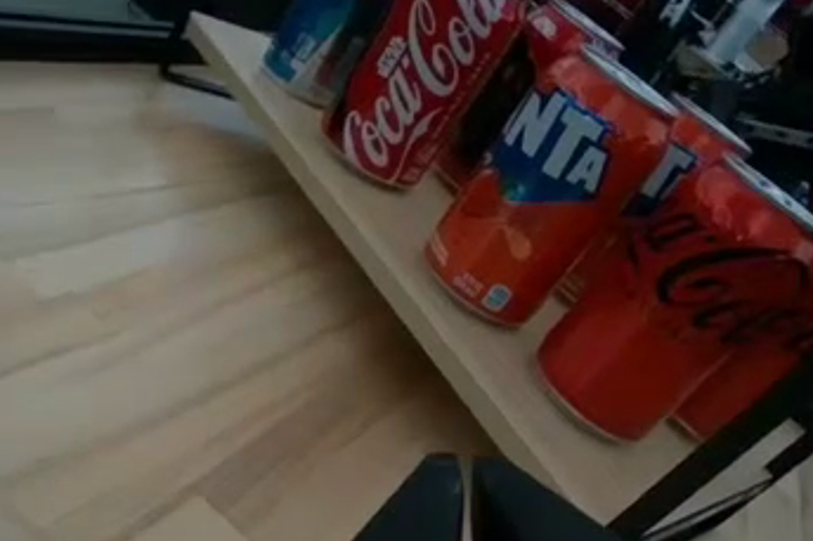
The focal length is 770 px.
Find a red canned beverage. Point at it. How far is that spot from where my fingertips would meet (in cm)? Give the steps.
Where the fingertips would meet: pixel (470, 493), depth ≈ 11.0 cm
Red canned beverage: pixel (580, 142), depth ≈ 31.4 cm
Ahead = object depth - fingertip depth = 31.4 - 11.0 = 20.4 cm
Right of the fingertips ≈ 6.4 cm
Down from the fingertips ≈ -10.8 cm
Straight-line distance = sqrt(ahead^2 + right^2 + down^2) = sqrt(20.4^2 + 6.4^2 + (-10.8)^2) = 24.0 cm
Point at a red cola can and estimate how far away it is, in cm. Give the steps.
Pixel: (681, 303)
Edge pixels: (557, 400), (792, 198)
Size in pixels = sqrt((792 - 557)^2 + (400 - 198)^2) = 310 px
True size ≈ 12.3 cm
Depth = focal length * true size / size in pixels = 770 * 12.3 / 310 = 30.6 cm
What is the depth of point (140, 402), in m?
0.27
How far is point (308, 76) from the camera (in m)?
0.45
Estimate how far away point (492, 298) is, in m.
0.36
